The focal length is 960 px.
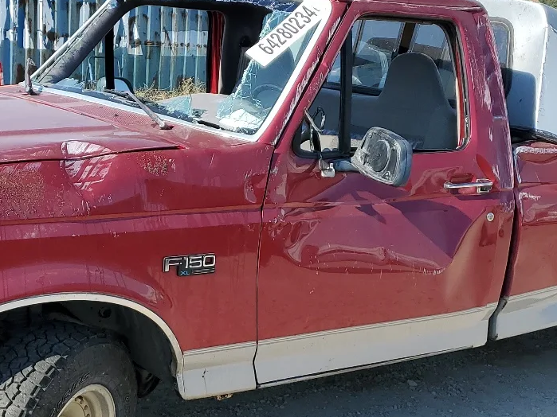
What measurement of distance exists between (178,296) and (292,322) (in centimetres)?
56

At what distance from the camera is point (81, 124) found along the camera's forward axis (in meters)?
3.54

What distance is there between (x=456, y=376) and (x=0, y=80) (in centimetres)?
627

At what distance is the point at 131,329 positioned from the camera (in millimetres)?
3453

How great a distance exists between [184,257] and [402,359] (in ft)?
4.28

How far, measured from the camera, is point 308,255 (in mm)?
3641

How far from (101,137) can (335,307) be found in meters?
1.15

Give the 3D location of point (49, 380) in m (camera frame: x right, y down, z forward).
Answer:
(-0.73, 0.55, 3.01)

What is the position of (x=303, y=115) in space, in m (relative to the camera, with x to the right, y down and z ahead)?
(0.09, -0.34, 3.62)

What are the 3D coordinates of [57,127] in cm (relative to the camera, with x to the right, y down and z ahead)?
(-79, -29, 345)

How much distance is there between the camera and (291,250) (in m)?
3.58

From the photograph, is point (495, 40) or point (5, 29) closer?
point (495, 40)

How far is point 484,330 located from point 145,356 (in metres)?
1.77

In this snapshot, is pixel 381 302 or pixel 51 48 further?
pixel 51 48

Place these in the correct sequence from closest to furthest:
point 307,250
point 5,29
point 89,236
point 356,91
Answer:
point 89,236
point 307,250
point 356,91
point 5,29

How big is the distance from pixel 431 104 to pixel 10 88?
1.92m

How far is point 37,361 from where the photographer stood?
9.96 ft

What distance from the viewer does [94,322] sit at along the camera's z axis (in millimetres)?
3377

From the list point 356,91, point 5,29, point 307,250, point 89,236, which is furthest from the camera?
point 5,29

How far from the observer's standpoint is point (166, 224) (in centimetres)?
325

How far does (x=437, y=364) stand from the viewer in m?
5.55

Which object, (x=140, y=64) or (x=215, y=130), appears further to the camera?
(x=140, y=64)

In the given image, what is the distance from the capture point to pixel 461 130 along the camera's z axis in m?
4.24
